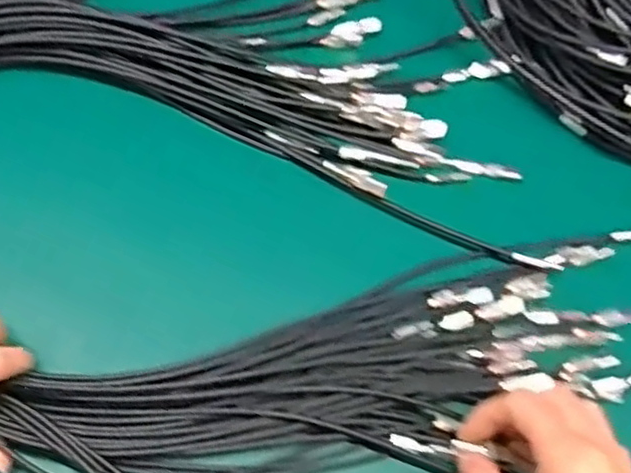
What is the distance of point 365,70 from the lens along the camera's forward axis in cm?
48.6

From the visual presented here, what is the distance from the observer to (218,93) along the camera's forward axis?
1.507ft

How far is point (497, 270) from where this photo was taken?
0.437 meters

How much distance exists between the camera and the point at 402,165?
462 mm

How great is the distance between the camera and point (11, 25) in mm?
437

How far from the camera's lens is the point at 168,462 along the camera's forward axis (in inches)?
13.73

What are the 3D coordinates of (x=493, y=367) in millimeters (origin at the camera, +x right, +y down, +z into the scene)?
(94, 76, 395)

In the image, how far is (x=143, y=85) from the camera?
0.461m

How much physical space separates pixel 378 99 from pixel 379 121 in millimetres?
22

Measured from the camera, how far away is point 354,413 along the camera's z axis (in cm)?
37.2

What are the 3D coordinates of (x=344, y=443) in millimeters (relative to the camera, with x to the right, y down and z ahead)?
(15, 118, 376)

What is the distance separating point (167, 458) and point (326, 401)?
9.4cm

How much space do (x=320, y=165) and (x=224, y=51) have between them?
0.327 feet

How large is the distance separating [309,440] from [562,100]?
272 mm

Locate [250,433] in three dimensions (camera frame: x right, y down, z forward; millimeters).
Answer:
(-37, 110, 361)

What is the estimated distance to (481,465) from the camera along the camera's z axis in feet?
1.163

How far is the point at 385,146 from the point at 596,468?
230 mm
